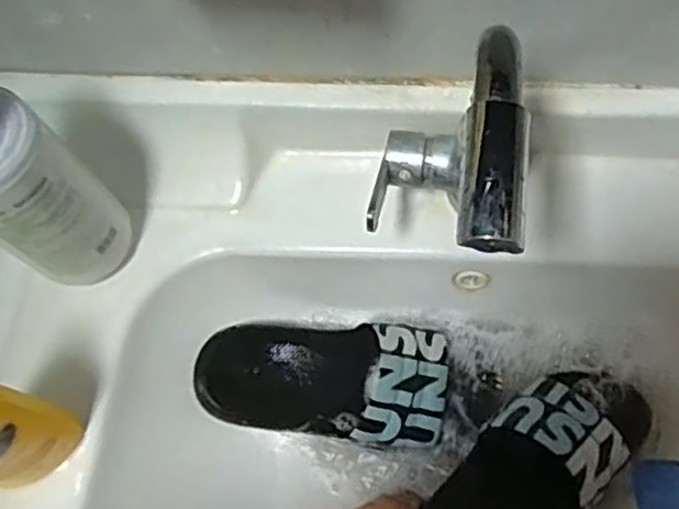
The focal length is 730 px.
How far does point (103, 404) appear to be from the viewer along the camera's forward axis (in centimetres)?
57.8

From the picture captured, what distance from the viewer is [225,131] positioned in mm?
600

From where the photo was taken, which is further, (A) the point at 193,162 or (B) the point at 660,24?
(A) the point at 193,162

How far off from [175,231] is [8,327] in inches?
5.51

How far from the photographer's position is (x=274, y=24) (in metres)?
0.519

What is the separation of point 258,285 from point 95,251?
0.453 feet

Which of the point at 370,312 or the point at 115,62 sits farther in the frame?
the point at 370,312

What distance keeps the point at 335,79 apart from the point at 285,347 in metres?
0.227

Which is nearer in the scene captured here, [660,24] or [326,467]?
[660,24]

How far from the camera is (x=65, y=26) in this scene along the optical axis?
1.800ft

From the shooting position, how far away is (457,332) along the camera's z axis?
0.648m

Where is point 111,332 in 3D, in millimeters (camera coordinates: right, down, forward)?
(-171, 56, 594)

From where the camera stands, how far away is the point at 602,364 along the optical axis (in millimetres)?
627

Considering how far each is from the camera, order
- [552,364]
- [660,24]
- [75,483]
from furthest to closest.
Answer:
[552,364] > [75,483] > [660,24]

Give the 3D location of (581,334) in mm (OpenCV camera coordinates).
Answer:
(216, 69, 638)

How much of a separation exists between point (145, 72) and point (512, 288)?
0.366 m

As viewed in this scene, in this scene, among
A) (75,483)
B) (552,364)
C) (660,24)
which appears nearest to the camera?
(660,24)

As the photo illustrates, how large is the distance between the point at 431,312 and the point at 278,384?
0.143 m

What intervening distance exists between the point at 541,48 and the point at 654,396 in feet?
1.007

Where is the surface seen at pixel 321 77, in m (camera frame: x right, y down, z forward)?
(-0.013, -0.140, 0.564)

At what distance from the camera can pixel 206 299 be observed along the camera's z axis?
24.64 inches

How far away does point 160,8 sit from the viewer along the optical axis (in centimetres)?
52.4

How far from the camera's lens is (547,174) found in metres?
0.592
